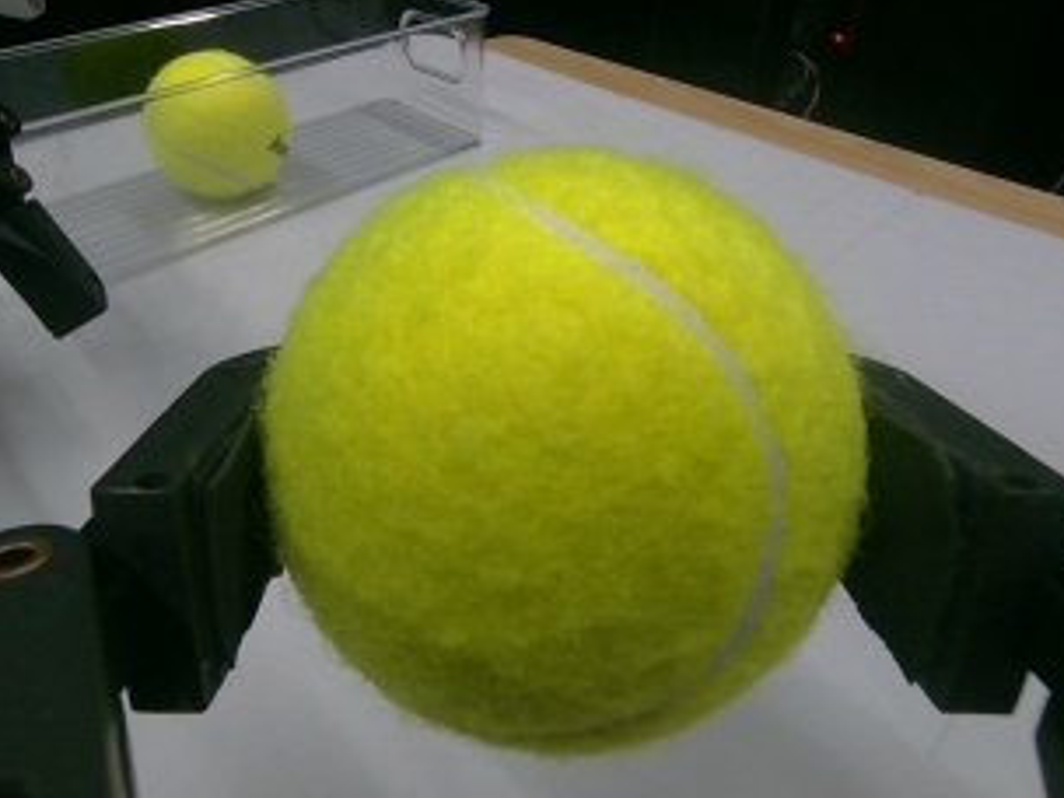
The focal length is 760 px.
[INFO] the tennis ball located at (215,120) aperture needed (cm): 6.1
